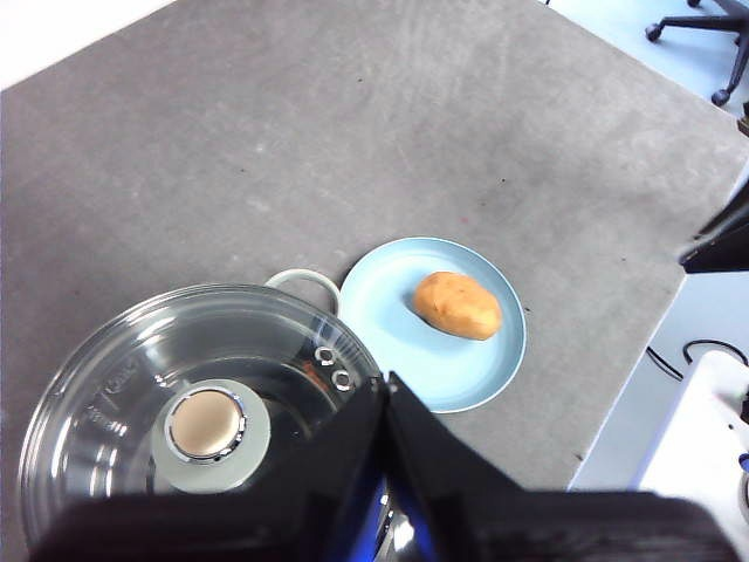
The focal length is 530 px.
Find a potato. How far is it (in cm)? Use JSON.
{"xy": [451, 301], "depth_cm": 54.0}
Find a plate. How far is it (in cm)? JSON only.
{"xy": [457, 374], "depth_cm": 55.1}
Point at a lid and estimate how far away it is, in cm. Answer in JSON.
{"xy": [204, 383], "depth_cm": 33.3}
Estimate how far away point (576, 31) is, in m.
0.87
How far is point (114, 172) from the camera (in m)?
0.62
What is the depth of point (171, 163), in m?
0.64
